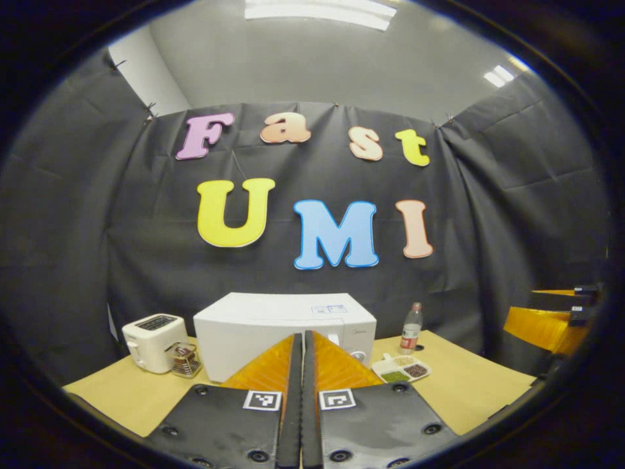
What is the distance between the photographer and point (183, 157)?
858mm

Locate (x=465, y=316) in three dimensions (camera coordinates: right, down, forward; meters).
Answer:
(0.858, 0.503, 0.831)

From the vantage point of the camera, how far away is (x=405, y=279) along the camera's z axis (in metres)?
0.87

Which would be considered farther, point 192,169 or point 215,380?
point 192,169

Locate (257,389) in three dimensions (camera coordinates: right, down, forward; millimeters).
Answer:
(-24, 81, 68)

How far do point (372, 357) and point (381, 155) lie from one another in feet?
3.53

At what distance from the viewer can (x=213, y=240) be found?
0.79 meters

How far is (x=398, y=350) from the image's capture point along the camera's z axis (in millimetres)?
627

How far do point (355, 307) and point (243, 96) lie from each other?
9.465ft

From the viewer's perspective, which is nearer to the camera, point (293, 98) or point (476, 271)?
point (476, 271)

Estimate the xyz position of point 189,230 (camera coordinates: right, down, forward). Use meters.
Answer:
(-0.520, -0.023, 0.771)

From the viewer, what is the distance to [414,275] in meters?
0.88

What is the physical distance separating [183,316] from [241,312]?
466 millimetres

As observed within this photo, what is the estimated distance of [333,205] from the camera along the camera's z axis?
0.91 meters

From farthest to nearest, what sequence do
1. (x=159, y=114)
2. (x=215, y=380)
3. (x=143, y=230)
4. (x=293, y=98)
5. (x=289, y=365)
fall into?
(x=293, y=98) → (x=159, y=114) → (x=143, y=230) → (x=215, y=380) → (x=289, y=365)

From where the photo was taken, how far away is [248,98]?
2077mm

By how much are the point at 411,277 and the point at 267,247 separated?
66.9 cm

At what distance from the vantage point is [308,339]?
0.412 feet

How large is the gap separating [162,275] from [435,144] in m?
1.79

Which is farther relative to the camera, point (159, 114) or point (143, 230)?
point (159, 114)

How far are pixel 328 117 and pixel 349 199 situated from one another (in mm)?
608

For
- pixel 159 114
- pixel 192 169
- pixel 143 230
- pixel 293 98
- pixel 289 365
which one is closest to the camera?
pixel 289 365

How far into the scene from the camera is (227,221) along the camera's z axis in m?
0.82
